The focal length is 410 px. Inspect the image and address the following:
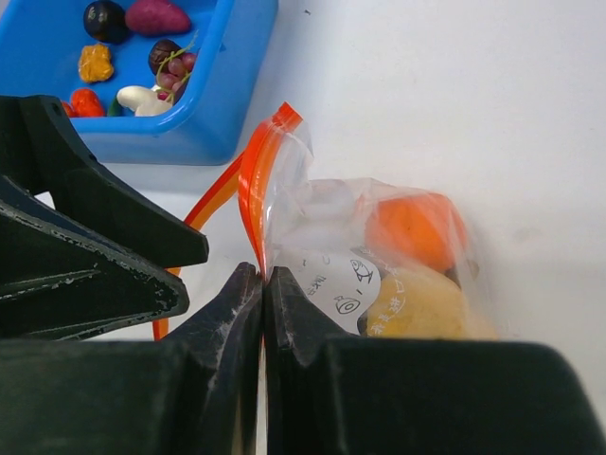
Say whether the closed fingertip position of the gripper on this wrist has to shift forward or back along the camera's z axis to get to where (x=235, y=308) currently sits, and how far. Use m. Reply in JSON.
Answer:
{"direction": "back", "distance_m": 0.047}

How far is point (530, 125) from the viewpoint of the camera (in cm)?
36.8

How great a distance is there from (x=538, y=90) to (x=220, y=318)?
1.283ft

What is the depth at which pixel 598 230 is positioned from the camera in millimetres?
322

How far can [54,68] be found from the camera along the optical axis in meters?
0.58

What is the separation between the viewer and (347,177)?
405mm

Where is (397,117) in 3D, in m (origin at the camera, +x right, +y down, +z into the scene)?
(0.093, -0.110, 0.413)

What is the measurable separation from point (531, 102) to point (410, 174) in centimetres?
12.1

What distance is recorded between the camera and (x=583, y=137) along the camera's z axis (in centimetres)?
35.0

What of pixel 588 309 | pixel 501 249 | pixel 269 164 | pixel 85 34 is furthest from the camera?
pixel 85 34

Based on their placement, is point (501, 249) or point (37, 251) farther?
point (501, 249)

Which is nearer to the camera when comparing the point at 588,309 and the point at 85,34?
the point at 588,309

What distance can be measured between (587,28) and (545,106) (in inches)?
3.42

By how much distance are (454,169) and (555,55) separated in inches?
5.50

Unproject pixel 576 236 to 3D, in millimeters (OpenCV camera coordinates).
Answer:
(207, 7, 325)

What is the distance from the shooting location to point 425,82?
0.42 metres

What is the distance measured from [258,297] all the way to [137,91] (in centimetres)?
46.3

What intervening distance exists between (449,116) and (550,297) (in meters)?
0.18

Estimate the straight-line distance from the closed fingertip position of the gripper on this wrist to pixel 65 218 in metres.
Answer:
0.08

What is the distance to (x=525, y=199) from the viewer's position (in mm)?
347

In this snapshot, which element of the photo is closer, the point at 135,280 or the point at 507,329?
the point at 135,280

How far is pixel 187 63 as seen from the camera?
479mm

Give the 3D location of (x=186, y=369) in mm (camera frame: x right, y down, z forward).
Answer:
(-12, 14, 40)

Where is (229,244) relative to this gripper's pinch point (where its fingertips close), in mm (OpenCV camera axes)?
(-62, 0, 272)

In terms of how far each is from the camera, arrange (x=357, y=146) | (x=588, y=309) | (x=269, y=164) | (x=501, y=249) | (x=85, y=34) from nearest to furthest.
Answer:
(x=269, y=164), (x=588, y=309), (x=501, y=249), (x=357, y=146), (x=85, y=34)

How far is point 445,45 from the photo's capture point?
427 mm

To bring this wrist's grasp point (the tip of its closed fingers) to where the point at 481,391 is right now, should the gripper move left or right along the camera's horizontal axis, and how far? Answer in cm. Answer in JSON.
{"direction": "right", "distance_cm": 2.8}
